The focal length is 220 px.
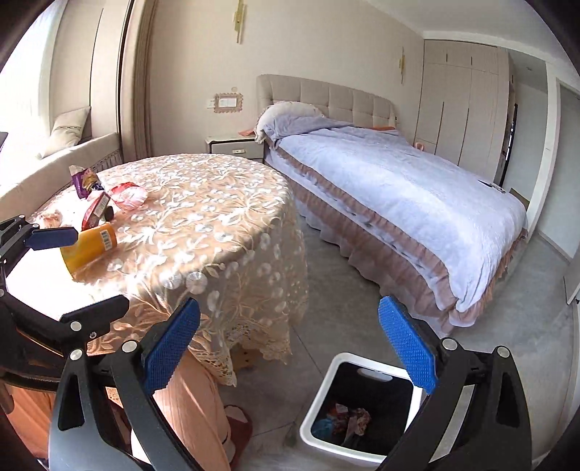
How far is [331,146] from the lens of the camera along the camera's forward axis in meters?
1.233

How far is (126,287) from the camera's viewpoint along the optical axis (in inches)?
7.12

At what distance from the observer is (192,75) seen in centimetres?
146.5

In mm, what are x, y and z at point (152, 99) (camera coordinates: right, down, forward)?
(-1217, -1238, 1414)

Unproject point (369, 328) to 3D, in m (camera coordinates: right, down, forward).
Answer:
(0.314, 0.352, 0.783)

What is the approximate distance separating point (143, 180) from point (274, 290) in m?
0.450

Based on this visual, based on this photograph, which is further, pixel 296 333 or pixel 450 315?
pixel 296 333

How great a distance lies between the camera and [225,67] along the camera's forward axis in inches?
60.92

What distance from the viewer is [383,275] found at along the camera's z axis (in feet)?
2.903

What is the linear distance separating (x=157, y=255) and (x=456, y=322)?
2.473 ft

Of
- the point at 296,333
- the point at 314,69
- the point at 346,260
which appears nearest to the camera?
the point at 296,333

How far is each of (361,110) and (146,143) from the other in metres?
2.318

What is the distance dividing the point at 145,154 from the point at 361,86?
2472 millimetres

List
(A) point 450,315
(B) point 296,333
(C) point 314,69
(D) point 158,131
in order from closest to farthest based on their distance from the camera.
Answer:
(A) point 450,315, (B) point 296,333, (D) point 158,131, (C) point 314,69

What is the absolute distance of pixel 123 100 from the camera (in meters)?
1.009

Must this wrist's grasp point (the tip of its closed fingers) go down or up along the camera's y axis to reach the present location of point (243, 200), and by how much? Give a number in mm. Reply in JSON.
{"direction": "up", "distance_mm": 104}

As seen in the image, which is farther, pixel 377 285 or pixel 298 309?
pixel 377 285

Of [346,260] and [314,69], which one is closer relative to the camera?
[346,260]

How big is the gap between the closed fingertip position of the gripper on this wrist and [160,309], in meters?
0.149

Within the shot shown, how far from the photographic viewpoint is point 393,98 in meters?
2.400

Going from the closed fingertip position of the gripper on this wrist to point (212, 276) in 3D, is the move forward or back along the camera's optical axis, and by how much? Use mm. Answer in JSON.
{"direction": "forward", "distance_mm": 104}

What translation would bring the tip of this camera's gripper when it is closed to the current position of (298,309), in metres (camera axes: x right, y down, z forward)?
(0.026, 0.176, 0.511)

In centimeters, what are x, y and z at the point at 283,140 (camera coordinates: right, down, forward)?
(-4.3, -73.9, 157.5)

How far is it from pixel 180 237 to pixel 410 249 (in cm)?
70.6

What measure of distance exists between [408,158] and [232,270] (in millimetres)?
1441

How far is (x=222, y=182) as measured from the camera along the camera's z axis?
46.8cm

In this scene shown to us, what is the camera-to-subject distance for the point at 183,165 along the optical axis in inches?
23.60
